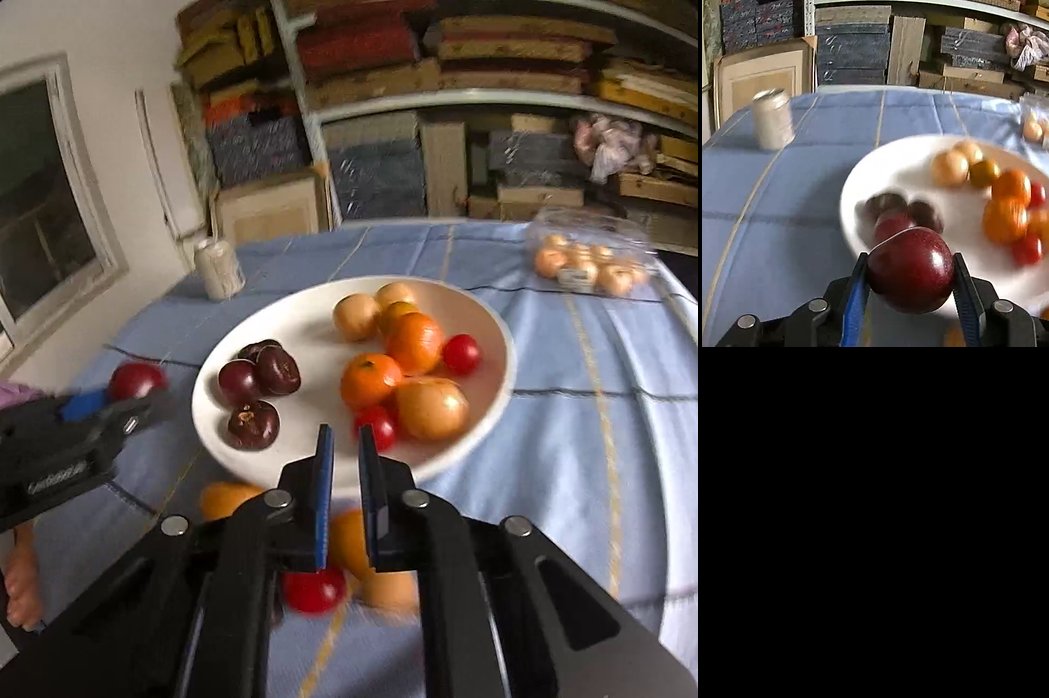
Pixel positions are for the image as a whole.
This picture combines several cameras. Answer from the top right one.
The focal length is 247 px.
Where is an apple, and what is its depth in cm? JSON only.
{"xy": [912, 268], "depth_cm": 9.5}
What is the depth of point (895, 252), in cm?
9.8
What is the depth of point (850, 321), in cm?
7.5
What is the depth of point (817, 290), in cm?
19.1
